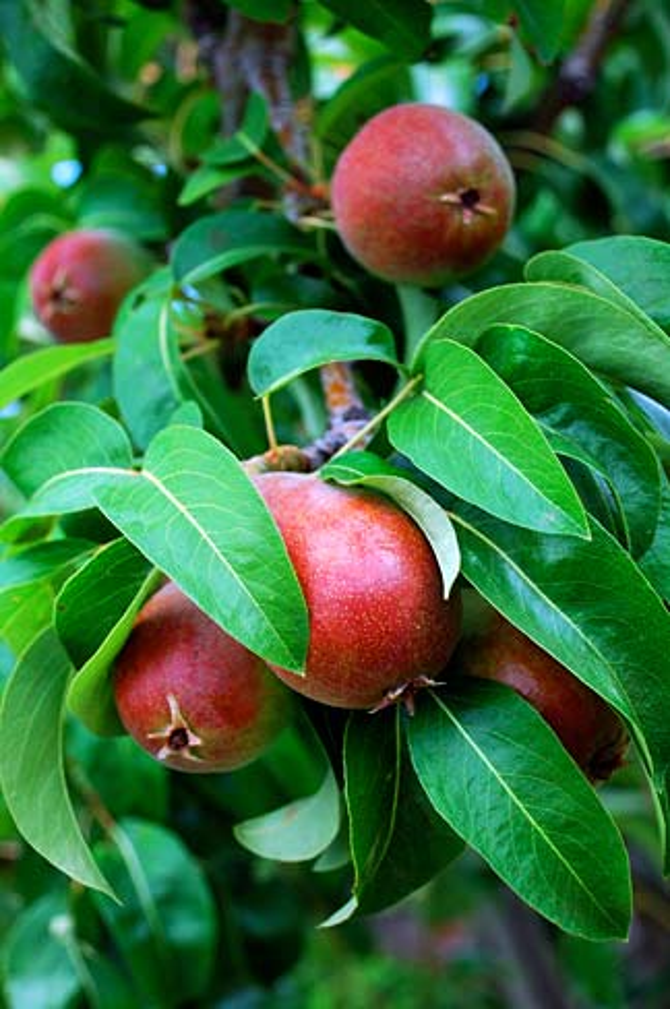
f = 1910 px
Prompt: Please, the length of the green leaf located at (522, 805)? In centimetres, please. Round it.
Response: 9 cm

Prompt: What is the distance between the camera and the green leaf located at (522, 805)? In centimetres, please. Round it.
Response: 54 cm

Prompt: Set the gripper width for the ripe red pear located at (360, 592): how wide is it? In centimetres, please. Round it.
Response: 7 cm

